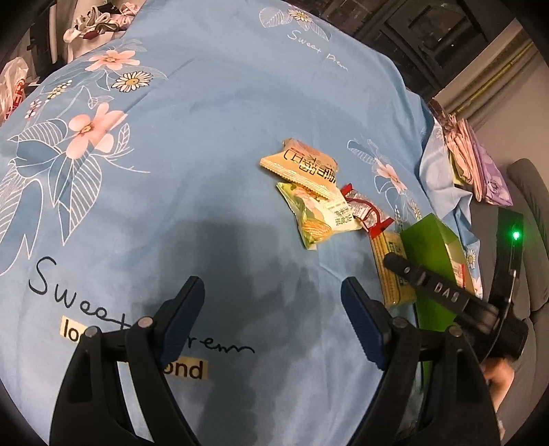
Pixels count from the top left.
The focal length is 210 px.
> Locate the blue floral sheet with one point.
(213, 171)
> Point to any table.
I don't see any table in this image.
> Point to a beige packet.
(302, 165)
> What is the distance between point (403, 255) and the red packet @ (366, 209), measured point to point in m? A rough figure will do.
Roughly 0.09 meters
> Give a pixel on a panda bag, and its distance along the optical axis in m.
I can't spot any panda bag.
